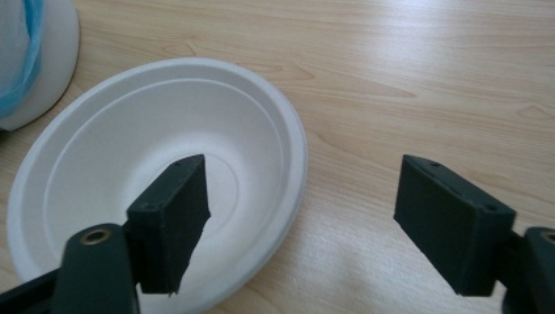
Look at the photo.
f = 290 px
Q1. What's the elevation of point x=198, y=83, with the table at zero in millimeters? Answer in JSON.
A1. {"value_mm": 34}

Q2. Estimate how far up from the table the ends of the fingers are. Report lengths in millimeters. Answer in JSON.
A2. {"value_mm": 53}

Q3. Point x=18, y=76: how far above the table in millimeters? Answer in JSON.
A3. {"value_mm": 36}

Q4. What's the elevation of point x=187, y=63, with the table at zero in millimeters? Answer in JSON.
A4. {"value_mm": 43}

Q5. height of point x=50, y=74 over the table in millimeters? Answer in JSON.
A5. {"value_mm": 19}

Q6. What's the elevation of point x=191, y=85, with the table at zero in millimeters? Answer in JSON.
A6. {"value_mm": 33}

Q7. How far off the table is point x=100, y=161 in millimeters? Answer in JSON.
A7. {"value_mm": 17}

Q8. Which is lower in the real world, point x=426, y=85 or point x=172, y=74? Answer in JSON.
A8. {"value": "point x=426, y=85"}

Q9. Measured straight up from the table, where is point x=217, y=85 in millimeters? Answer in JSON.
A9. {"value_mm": 34}

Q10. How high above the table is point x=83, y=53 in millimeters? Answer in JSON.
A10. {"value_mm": 0}

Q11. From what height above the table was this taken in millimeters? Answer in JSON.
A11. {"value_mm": 154}

